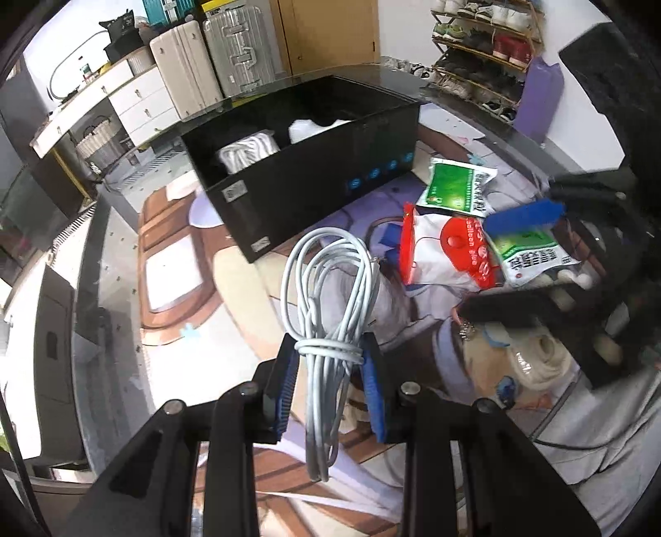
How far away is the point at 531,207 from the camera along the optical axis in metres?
0.113

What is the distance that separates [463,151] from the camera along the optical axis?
23.7cm

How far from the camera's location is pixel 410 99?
0.162 m

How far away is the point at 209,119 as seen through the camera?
0.178 metres

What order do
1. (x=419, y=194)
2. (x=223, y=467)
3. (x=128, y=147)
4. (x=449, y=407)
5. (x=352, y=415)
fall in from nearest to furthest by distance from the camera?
1. (x=223, y=467)
2. (x=449, y=407)
3. (x=352, y=415)
4. (x=419, y=194)
5. (x=128, y=147)

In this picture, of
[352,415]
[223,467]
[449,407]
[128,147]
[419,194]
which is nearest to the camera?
[223,467]

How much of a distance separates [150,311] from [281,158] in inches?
6.26

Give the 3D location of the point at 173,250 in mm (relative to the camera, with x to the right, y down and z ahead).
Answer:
(-142, -22, 200)

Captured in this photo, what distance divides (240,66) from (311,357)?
163.4cm

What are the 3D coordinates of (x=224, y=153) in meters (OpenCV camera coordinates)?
(-0.095, -0.110, 0.198)

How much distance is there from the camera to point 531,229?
11.8 centimetres

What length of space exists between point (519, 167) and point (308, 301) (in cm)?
29.8

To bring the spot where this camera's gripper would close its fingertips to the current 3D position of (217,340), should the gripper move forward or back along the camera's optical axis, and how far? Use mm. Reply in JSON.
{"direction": "forward", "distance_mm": 24}

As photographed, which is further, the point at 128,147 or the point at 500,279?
the point at 128,147

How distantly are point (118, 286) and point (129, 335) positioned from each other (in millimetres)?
65

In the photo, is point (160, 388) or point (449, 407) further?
point (160, 388)

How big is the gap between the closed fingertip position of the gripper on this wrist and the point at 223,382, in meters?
0.075

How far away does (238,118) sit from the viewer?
19.3 centimetres

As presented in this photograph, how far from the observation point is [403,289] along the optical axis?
6.34 inches

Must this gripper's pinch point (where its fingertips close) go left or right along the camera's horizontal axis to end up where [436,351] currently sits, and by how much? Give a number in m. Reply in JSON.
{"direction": "right", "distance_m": 0.065}

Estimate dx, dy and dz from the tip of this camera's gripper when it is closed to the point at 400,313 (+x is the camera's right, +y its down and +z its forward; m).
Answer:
(0.045, -0.010, 0.023)

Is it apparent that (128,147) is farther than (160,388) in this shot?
Yes

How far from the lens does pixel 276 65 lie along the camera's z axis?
147.0 centimetres

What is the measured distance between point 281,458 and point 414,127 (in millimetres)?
257

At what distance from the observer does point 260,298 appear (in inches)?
6.60

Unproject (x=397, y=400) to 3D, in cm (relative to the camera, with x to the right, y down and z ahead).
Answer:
(2.2, 4.1, 7.3)

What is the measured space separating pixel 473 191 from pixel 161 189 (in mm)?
344
